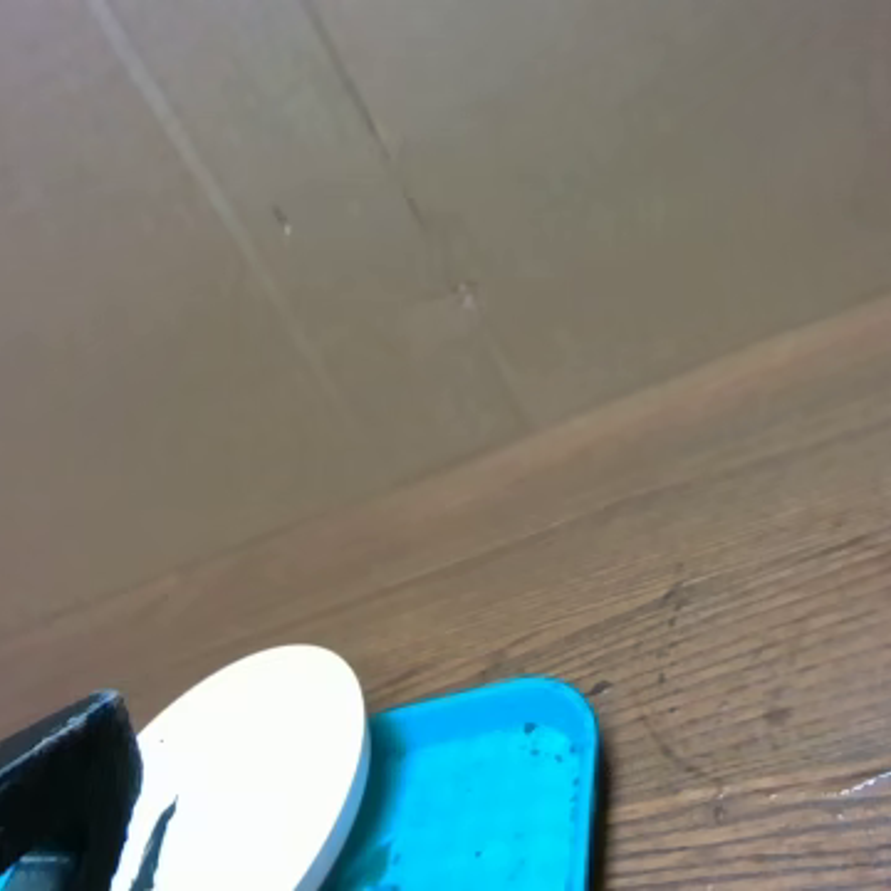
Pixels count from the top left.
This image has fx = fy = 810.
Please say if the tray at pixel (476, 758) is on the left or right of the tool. left
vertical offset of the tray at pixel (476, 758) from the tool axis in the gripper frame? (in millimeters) down by 211 millimeters
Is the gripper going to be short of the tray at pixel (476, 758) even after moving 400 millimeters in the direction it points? nope
